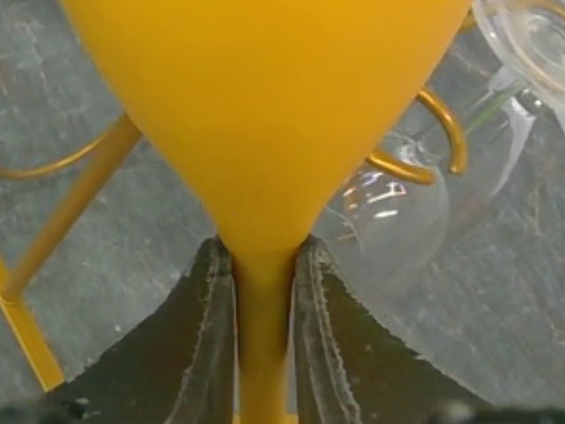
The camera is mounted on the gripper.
Tell me the distance from the viewpoint to the point at [4, 379]. Round it.

Roughly 45 cm

Tell me the distance from the viewpoint to the point at [562, 308]. Round it.

Roughly 68 cm

Tell me the distance from the viewpoint to the point at [349, 120]. Round it.

Roughly 11 cm

